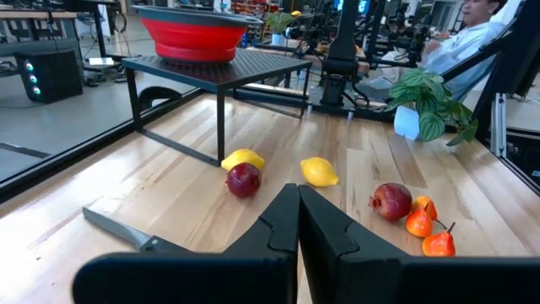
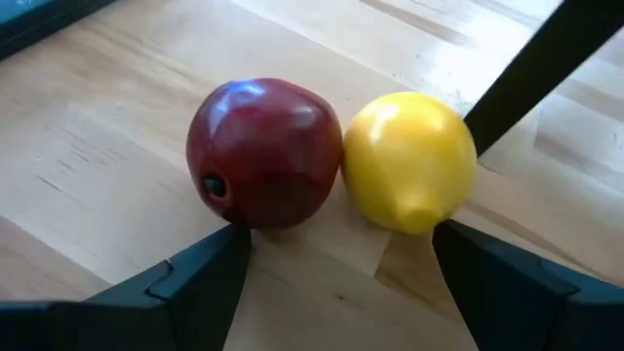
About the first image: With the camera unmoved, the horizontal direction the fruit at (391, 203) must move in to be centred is left.
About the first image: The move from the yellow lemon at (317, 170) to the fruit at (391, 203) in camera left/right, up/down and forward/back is 3.4 inches right, 1.6 inches down and 2.3 inches back.
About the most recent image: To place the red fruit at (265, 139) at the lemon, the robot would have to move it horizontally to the right in the image.
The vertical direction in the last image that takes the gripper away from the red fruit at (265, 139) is down.
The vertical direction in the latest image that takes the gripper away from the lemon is down.
